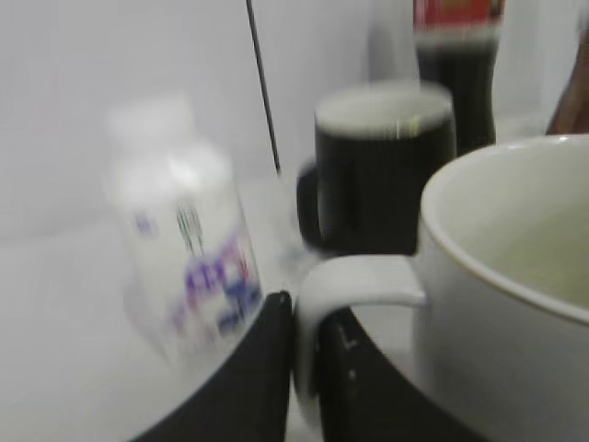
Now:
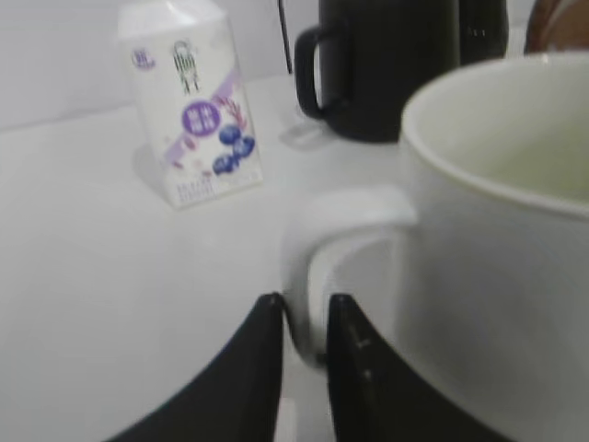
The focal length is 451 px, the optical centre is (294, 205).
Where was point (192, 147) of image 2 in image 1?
[195, 306]
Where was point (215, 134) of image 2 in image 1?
[219, 286]
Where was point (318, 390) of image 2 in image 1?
out of view
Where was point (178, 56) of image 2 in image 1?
[180, 213]
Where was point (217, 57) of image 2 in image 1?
[222, 212]
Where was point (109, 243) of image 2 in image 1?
[102, 421]
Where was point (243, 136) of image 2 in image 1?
[247, 283]
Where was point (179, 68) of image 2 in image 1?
[181, 225]
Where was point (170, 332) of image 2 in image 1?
out of view
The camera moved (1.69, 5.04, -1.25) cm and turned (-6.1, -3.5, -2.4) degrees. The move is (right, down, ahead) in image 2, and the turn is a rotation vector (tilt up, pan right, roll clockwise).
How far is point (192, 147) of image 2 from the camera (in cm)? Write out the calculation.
Same point in image 1: (195, 306)
Lens distortion: small
Corrected for the turn = (195, 306) rotated by (6.1, 3.5, 2.4) degrees = (222, 252)
Parallax in y = 252 - 147 = 105 px
Pixels from centre = 252 - 205 = 47 px
Depth = (focal length × move down - pixels from centre × move ahead) / parallax = (451 × 5.04 - 47 × (-1.25)) / 105 = (2273.04 - (-58.75)) / 105 = 2331.79 / 105 = 22.2 cm
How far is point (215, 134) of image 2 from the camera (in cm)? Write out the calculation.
Same point in image 1: (219, 286)
Lens distortion: small
Corrected for the turn = (219, 286) rotated by (6.1, 3.5, 2.4) degrees = (246, 234)
Parallax in y = 234 - 134 = 100 px
Pixels from centre = 234 - 205 = 29 px
Depth = (focal length × move down - pixels from centre × move ahead) / parallax = (451 × 5.04 - 29 × (-1.25)) / 100 = (2273.04 - (-36.25)) / 100 = 2309.29 / 100 = 23.1 cm
